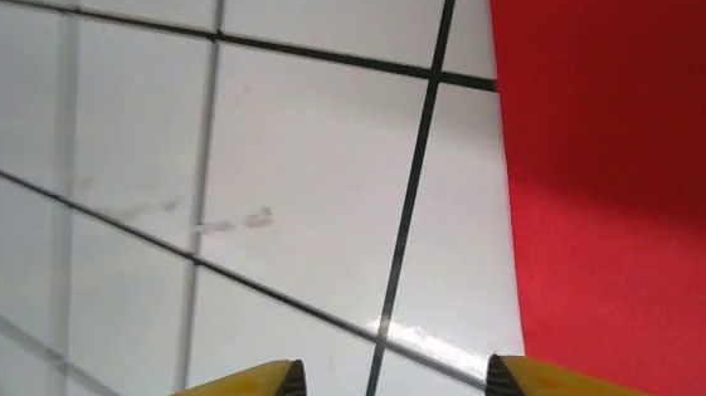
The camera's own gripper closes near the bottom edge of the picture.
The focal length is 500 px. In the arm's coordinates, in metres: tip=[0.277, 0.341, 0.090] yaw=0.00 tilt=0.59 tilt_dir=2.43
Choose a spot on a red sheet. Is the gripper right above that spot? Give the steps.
Red sheet: at (639, 5)
Spot straight below the gripper: (505, 281)
Offset right in the image: about 0.038 m
Offset up in the image: about 0.082 m
Image right, in the arm's axes = (cos(yaw), sin(yaw)) = (cos(0.00), sin(0.00)) = (1.000, 0.000)
Image up, in the arm's axes = (-sin(yaw), cos(yaw)) = (0.000, 1.000)
Move = offset right * image right + offset up * image up = 0.038 * (1.000, 0.000) + 0.082 * (0.000, 1.000) = (0.038, 0.082) m
New position = tip + move = (0.277, 0.341) + (0.038, 0.082) = (0.315, 0.423) m
Distance to move = sqrt(0.038^2 + 0.082^2) = 0.090 m
Lined up (within 0.02 m)? 0.090 >= 0.02, so no
